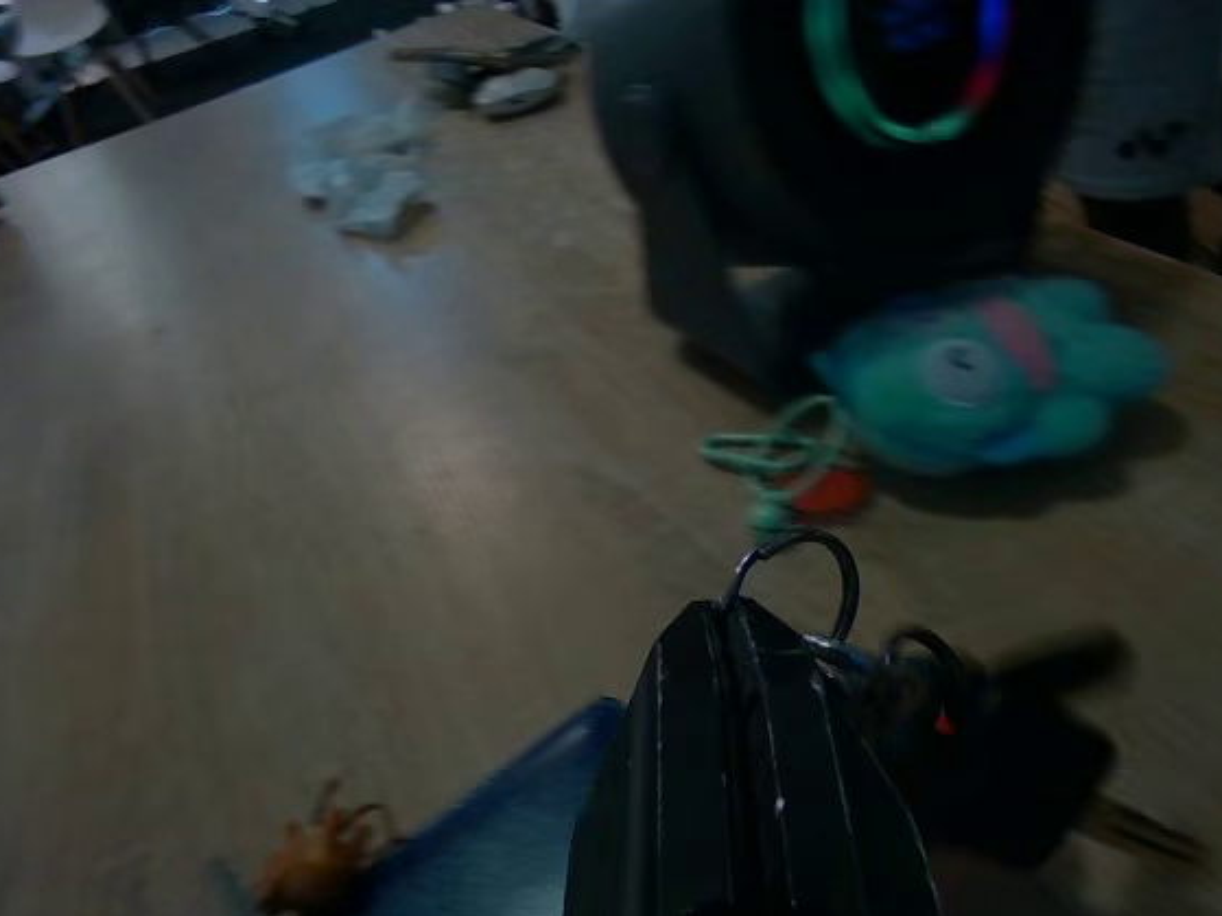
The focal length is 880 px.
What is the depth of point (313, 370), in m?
0.41
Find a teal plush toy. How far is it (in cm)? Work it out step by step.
Pixel: (993, 372)
Edge pixels: (838, 397), (1158, 349)
Size in pixels = √((1158 − 838)² + (397 − 349)²) = 324 px
Physical size ≈ 9.4 cm
Distance = focal length × physical size ÷ size in pixels = 880 × 9.4 ÷ 324 = 25.5 cm
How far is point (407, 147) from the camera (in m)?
0.59
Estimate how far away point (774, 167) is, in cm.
24.3
